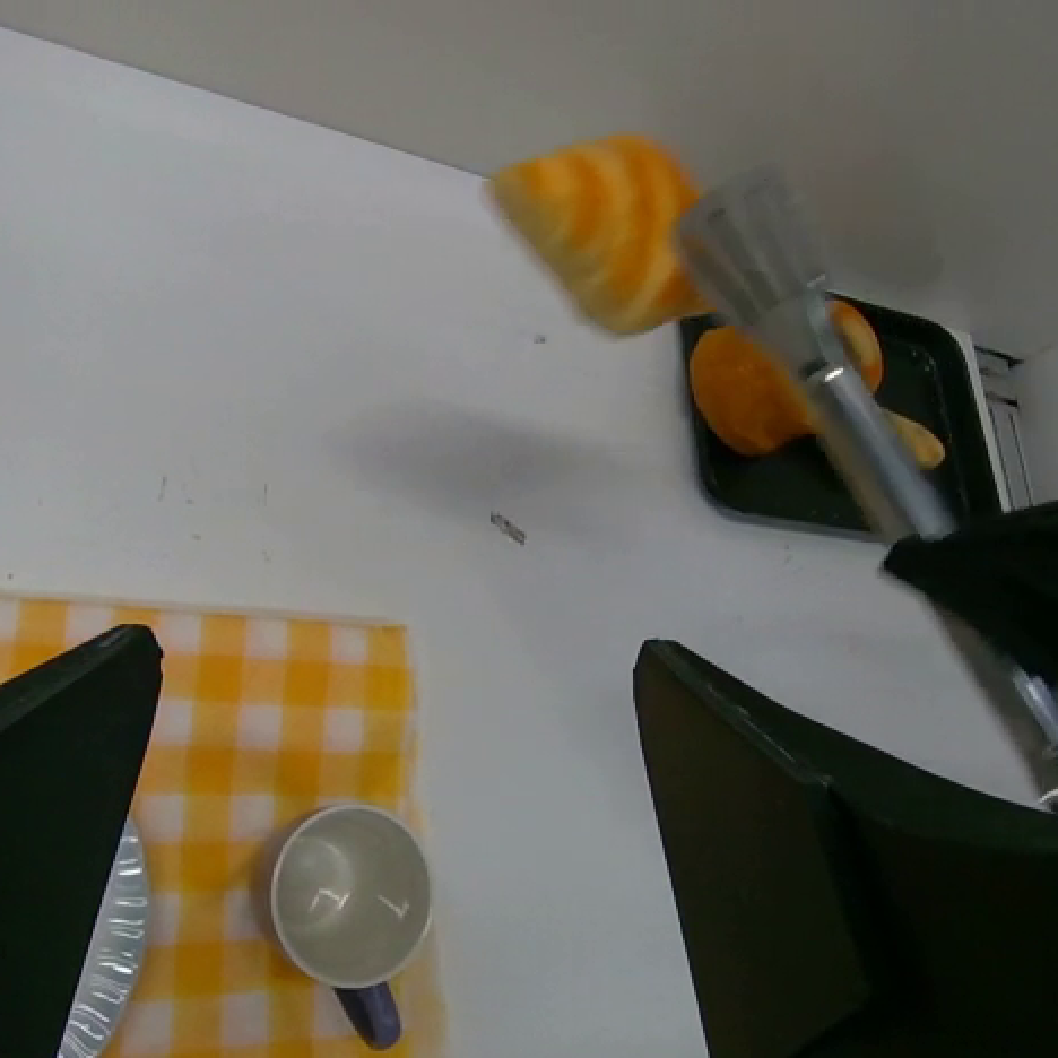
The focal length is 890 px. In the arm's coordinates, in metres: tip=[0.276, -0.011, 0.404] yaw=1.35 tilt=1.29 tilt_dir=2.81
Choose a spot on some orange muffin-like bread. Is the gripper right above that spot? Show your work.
Orange muffin-like bread: at (595, 204)
Going straight down, the gripper lands at: (152, 823)
Error right in the picture ≈ 0.116 m
Error up in the picture ≈ 0.223 m
Picture right, in the arm's axes = (cos(yaw), sin(yaw)) = (cos(1.35), sin(1.35)) = (0.219, 0.976)
Picture up, in the arm's axes = (-sin(yaw), cos(yaw)) = (-0.976, 0.219)
Move = error right × picture right + error up × picture up = 0.116 × (0.219, 0.976) + 0.223 × (-0.976, 0.219) = (-0.192, 0.162) m
Goal = tip + move = (0.276, -0.011) + (-0.192, 0.162) = (0.084, 0.151) m
Distance to move = √((-0.192)² + 0.162²) = 0.251 m
Lined up (within 0.02 m)? 0.251 ≥ 0.02, so no
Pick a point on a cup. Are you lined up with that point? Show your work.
Cup: at (344, 887)
Going straight down, the gripper lands at: (152, 823)
Error right in the picture ≈ 0.100 m
Error up in the picture ≈ -0.031 m
Picture right, in the arm's axes = (cos(yaw), sin(yaw)) = (cos(1.35), sin(1.35)) = (0.219, 0.976)
Picture up, in the arm's axes = (-sin(yaw), cos(yaw)) = (-0.976, 0.219)
Move = error right × picture right + error up × picture up = 0.100 × (0.219, 0.976) + (-0.031) × (-0.976, 0.219) = (0.052, 0.091) m
Goal = tip + move = (0.276, -0.011) + (0.052, 0.091) = (0.328, 0.080) m
Distance to move = √(0.052² + 0.091²) = 0.105 m
Lined up (within 0.02 m)? 0.105 ≥ 0.02, so no
